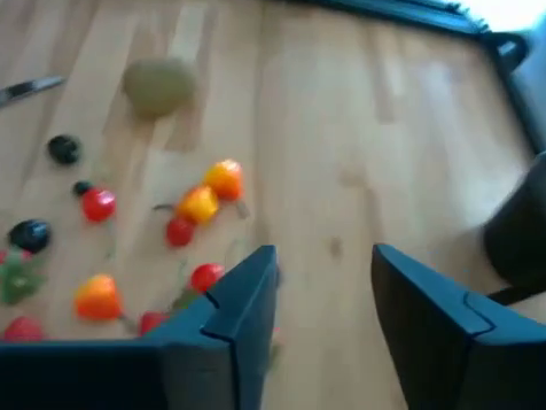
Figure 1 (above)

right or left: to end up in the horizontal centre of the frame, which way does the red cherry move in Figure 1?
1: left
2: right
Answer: 2
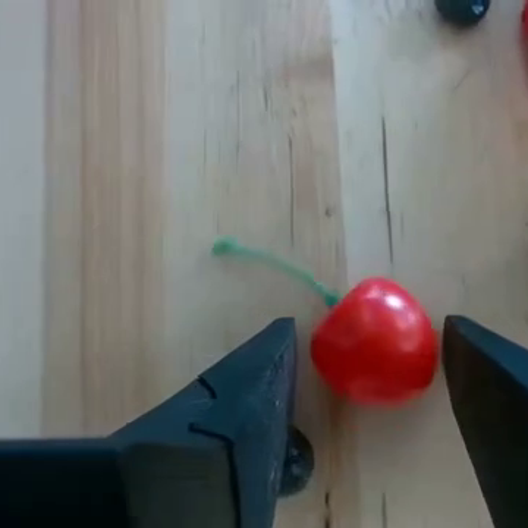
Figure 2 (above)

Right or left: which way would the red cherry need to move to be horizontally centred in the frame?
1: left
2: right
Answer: 1
